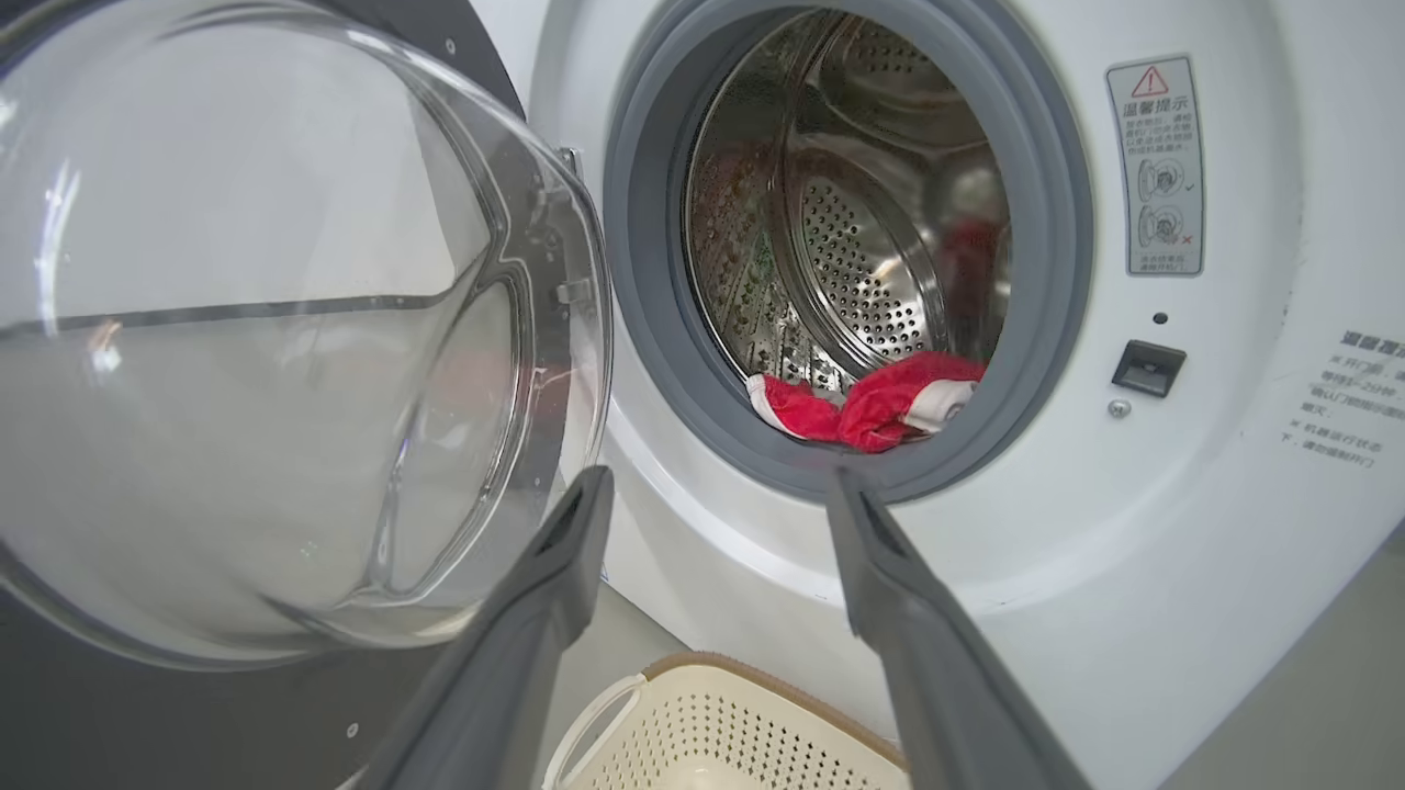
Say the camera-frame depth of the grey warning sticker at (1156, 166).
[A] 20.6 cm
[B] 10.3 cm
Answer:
[A] 20.6 cm
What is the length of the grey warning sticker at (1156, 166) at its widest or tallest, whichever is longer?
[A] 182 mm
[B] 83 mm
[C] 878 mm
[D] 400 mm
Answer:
[B] 83 mm
